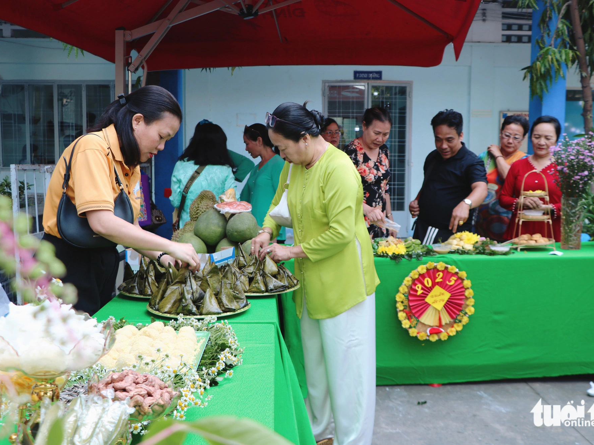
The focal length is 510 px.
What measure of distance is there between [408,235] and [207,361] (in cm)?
672

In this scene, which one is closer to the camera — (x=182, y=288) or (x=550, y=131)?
(x=182, y=288)

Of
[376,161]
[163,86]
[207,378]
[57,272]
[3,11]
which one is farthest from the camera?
[163,86]

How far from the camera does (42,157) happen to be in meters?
7.95

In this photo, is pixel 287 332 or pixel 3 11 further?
pixel 287 332

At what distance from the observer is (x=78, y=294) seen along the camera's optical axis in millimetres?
1967

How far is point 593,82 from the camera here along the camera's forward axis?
26.0 ft

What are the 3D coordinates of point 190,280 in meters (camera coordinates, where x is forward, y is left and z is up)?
(2.03, 0.42, -0.23)

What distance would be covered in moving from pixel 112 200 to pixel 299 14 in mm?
2299

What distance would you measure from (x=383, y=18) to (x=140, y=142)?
2.30 meters

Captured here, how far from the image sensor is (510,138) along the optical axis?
398 centimetres

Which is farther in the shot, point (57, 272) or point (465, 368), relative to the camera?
point (465, 368)

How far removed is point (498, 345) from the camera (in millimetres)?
3296

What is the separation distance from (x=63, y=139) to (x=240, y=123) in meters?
2.76

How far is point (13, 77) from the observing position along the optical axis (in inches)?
307

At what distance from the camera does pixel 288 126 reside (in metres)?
2.16

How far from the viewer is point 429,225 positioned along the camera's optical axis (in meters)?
3.76

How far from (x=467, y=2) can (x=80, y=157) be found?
2345 mm

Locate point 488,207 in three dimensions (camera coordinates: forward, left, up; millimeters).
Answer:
(4077, -1534, 120)

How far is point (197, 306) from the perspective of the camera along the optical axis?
1.99 meters

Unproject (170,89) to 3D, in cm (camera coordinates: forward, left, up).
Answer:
(662, 161, 171)

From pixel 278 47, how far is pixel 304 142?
6.49 feet

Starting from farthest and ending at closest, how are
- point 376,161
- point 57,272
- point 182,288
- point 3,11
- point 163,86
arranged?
point 163,86 > point 376,161 > point 3,11 > point 182,288 > point 57,272
